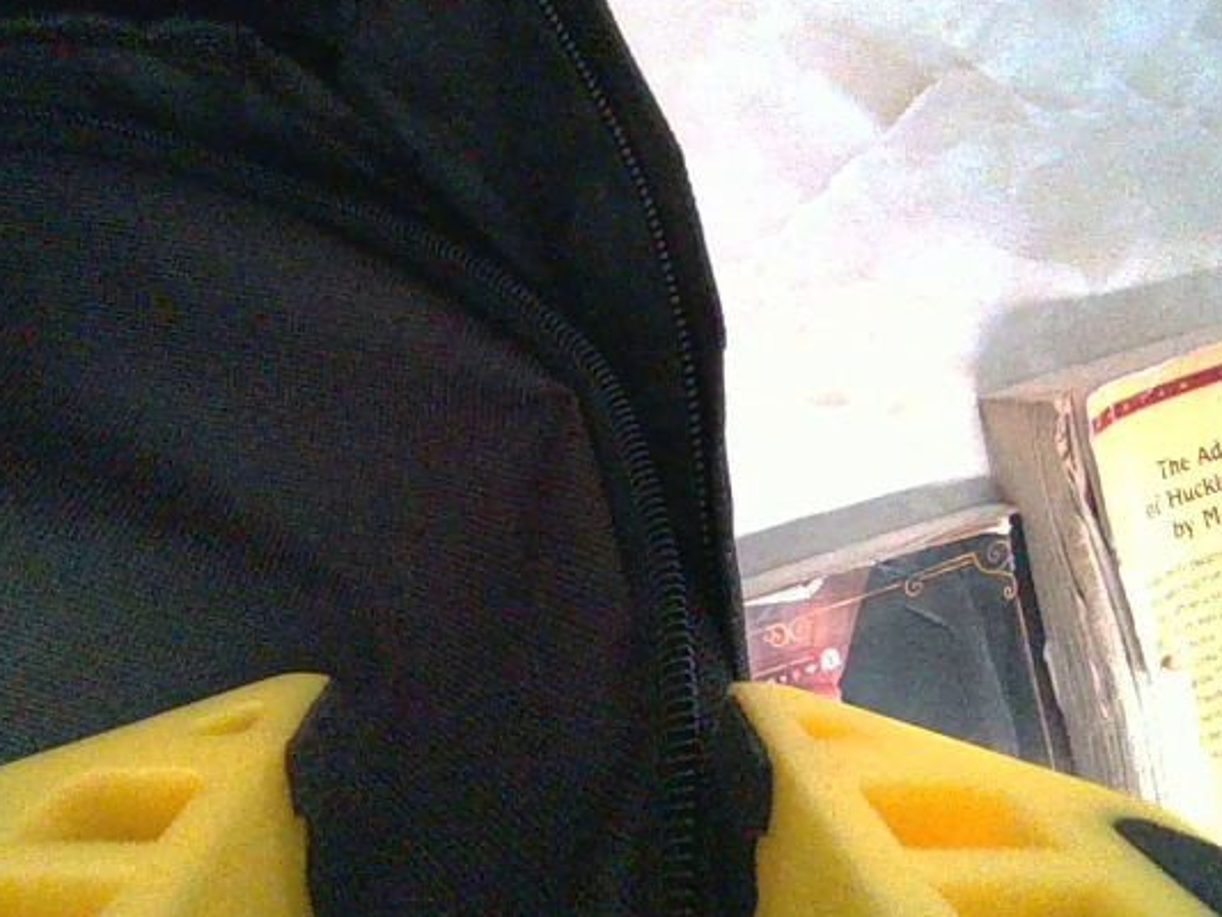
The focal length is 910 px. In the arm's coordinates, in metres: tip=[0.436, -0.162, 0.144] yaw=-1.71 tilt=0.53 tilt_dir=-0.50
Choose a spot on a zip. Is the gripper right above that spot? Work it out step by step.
Zip: at (672, 622)
Spot straight below the gripper: (435, 576)
Gap right in the picture ~ 0.021 m
Gap up in the picture ~ 0.007 m, ignoring height (the point only appears below the landing spot because of the viewpoint)
Picture right, in the arm's axes = (cos(yaw), sin(yaw)) = (cos(-1.71), sin(-1.71)) = (-0.139, -0.990)
Picture up, in the arm's axes = (-sin(yaw), cos(yaw)) = (0.990, -0.139)
Move = gap right * picture right + gap up * picture up = 0.021 * (-0.139, -0.990) + 0.007 * (0.990, -0.139) = (0.004, -0.022) m
Target = tip + move = (0.436, -0.162) + (0.004, -0.022) = (0.440, -0.184) m
Length of the move = sqrt(0.004**2 + (-0.022)**2) = 0.022 m
Lined up (within 0.02 m)? 0.022 >= 0.02, so no
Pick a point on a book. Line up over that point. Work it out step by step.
Book: at (1131, 457)
Spot straight below the gripper: (435, 576)
Gap right in the picture ~ 0.172 m
Gap up in the picture ~ 0.025 m
Picture right, in the arm's axes = (cos(yaw), sin(yaw)) = (cos(-1.71), sin(-1.71)) = (-0.139, -0.990)
Picture up, in the arm's axes = (-sin(yaw), cos(yaw)) = (0.990, -0.139)
Move = gap right * picture right + gap up * picture up = 0.172 * (-0.139, -0.990) + 0.025 * (0.990, -0.139) = (0.001, -0.174) m
Target = tip + move = (0.436, -0.162) + (0.001, -0.174) = (0.437, -0.336) m
Length of the move = sqrt(0.001**2 + (-0.174)**2) = 0.174 m
Lined up before the move (within 0.02 m)? 0.174 >= 0.02, so no
